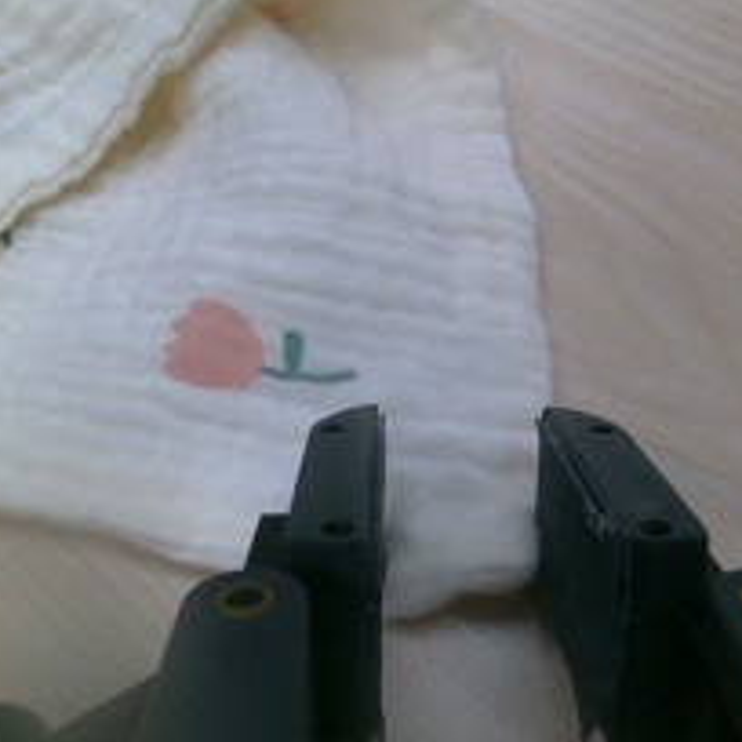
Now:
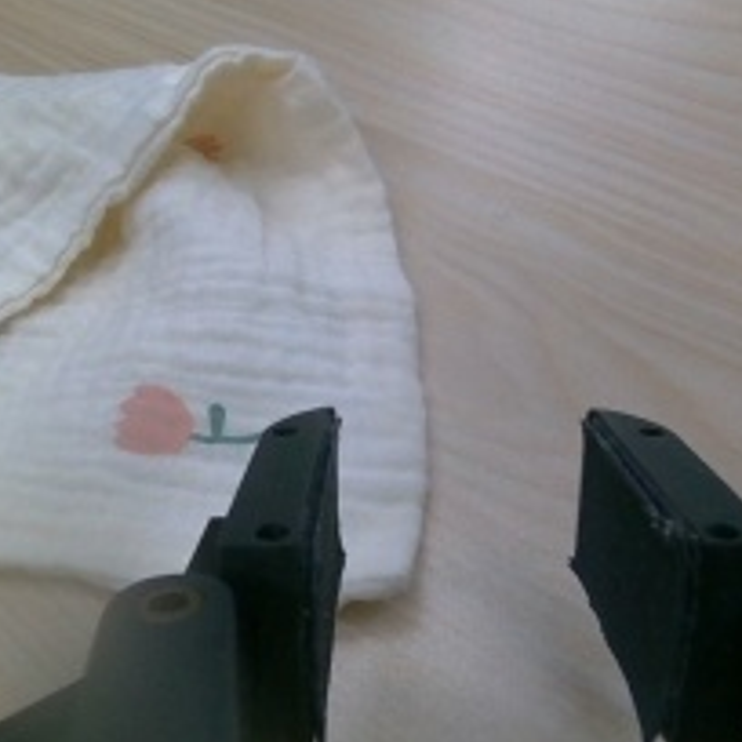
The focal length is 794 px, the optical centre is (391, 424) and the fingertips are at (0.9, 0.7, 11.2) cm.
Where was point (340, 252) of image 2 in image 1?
[443, 153]
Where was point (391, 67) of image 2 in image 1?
out of view
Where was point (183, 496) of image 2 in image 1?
[249, 443]
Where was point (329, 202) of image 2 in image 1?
[430, 92]
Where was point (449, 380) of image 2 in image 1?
[578, 321]
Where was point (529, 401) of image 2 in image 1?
[677, 354]
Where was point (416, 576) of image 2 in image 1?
[541, 564]
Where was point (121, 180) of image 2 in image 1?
[179, 41]
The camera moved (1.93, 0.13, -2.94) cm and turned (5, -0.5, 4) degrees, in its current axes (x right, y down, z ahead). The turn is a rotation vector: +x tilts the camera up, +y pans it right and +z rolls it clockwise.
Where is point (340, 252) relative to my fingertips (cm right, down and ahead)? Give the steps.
Match in image 1: (443, 153)
Lens distortion: small
Corrected for the turn = (443, 153) rotated by (-5, 0.5, -4) degrees = (432, 225)
Parallax in x = 432 - 340 = 92 px
Pixels from centre = 432 - 391 = 41 px
Depth = (focal length * move right - pixels from centre * move ahead) / parallax = (794 * 1.93 - 41 * (-2.94)) / 92 = (1532.42 - (-120.54)) / 92 = 1652.96 / 92 = 18.0 cm
Right of the camera = (x - centre x) * depth / focal length = (340 - 391) * 18.0 / 794 = -1.2 cm
Down from the camera = (y - centre y) * depth / focal length = (252 - 424) * 18.0 / 794 = -3.9 cm
From the fingertips = (right, down, depth) - fingertips = (-1.2, -3.9, 18.0) - (0.9, 0.7, 11.2) = (-2.1, -4.6, 6.8) cm
Is that point where the fingertips would close? no
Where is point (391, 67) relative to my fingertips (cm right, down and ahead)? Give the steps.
Match in image 1: out of view, so can't triangulate
Depth by eye ~ 22.4 cm
Right of the camera = (x - centre x) * depth / focal length = (391 - 391) * 22.4 / 794 = 0.0 cm
Down from the camera = (y - centre y) * depth / focal length = (67 - 424) * 22.4 / 794 = -10.1 cm
From the fingertips = (right, down, depth) - fingertips = (0.0, -10.1, 22.4) - (0.9, 0.7, 11.2) = (-0.9, -10.8, 11.2) cm
Is that point where the fingertips would close? no
